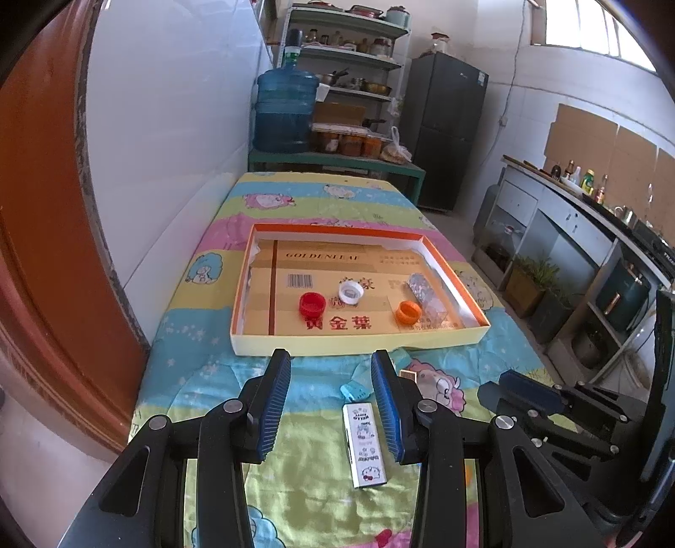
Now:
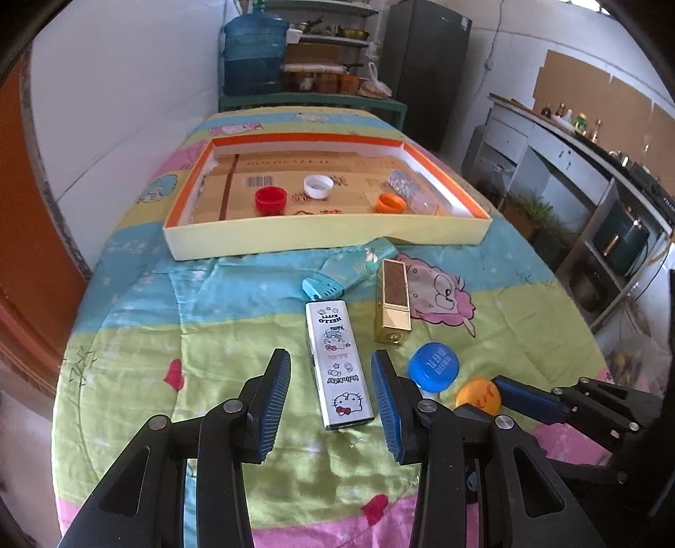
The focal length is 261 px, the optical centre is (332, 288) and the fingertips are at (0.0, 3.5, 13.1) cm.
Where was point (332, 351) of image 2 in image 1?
[362, 439]
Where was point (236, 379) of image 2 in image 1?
[294, 455]
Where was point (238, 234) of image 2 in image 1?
[291, 344]
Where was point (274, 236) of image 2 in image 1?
[319, 347]
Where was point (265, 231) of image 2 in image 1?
[313, 344]
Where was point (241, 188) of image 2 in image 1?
[285, 286]
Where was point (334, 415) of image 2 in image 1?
[362, 481]
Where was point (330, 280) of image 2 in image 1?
[361, 386]
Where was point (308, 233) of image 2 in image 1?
[344, 346]
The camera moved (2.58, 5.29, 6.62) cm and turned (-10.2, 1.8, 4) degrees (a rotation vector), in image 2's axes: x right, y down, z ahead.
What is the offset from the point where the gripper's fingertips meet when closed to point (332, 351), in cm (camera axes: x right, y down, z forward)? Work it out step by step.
In image 1: (362, 439)
Lens distortion: too large to triangulate
Depth: about 14.3 cm
Right of the camera = (x - centre x) * depth / focal length = (332 - 332) * 14.3 / 261 = 0.0 cm
Down from the camera = (y - centre y) * depth / focal length = (351 - 288) * 14.3 / 261 = 3.5 cm
From the fingertips = (right, down, depth) - fingertips = (0.0, 3.5, 14.3) - (0.0, 3.5, 13.1) = (0.0, 0.0, 1.2) cm
Between the fingers? maybe
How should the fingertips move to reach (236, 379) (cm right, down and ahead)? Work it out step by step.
In image 1: (294, 455)
Lens distortion: significant, but it mostly cancels in the depth
Corrected for the turn = (294, 455) rotated by (10.2, -1.8, -4) degrees = (299, 398)
Parallax in x = 299 - 236 = 63 px
Pixels from centre = 299 - 332 = -33 px
Depth = (focal length * move right - pixels from centre * move ahead) / parallax = (261 * 2.58 - (-33) * 6.62) / 63 = (673.38 - (-218.46)) / 63 = 891.84 / 63 = 14.2 cm
Right of the camera: about -5.7 cm
Down from the camera: about 5.4 cm
From the fingertips = (right, down, depth) - fingertips = (-5.7, 5.4, 14.2) - (0.0, 3.5, 13.1) = (-5.7, 1.9, 1.1) cm
Between the fingers? no
